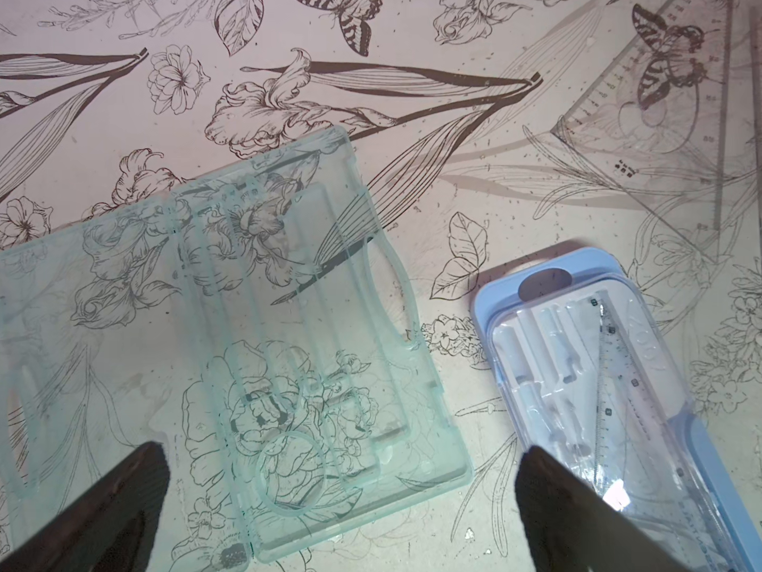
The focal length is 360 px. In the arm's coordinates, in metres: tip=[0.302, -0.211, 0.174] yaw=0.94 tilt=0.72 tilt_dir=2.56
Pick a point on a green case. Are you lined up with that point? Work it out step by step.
Green case: at (208, 364)
Spot straight below the gripper: (355, 400)
Gap right in the picture ≈ -0.109 m
Gap up in the picture ≈ 0.023 m
Picture right, in the arm's axes = (cos(yaw), sin(yaw)) = (cos(0.94), sin(0.94)) = (0.590, 0.808)
Picture up, in the arm's axes = (-sin(yaw), cos(yaw)) = (-0.808, 0.590)
Move = gap right * picture right + gap up * picture up = -0.109 * (0.590, 0.808) + 0.023 * (-0.808, 0.590) = (-0.083, -0.075) m
Target = tip + move = (0.302, -0.211) + (-0.083, -0.075) = (0.219, -0.286) m
Length of the move = sqrt((-0.083)^2 + (-0.075)^2) = 0.112 m
Lined up (within 0.02 m)? 0.112 >= 0.02, so no
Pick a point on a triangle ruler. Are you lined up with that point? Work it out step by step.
Triangle ruler: at (623, 382)
Spot straight below the gripper: (355, 400)
Gap right in the picture ≈ 0.173 m
Gap up in the picture ≈ 0.011 m
Picture right, in the arm's axes = (cos(yaw), sin(yaw)) = (cos(0.94), sin(0.94)) = (0.590, 0.808)
Picture up, in the arm's axes = (-sin(yaw), cos(yaw)) = (-0.808, 0.590)
Move = gap right * picture right + gap up * picture up = 0.173 * (0.590, 0.808) + 0.011 * (-0.808, 0.590) = (0.093, 0.146) m
Target = tip + move = (0.302, -0.211) + (0.093, 0.146) = (0.395, -0.065) m
Length of the move = sqrt(0.093^2 + 0.146^2) = 0.173 m
Lined up (within 0.02 m)? 0.173 >= 0.02, so no
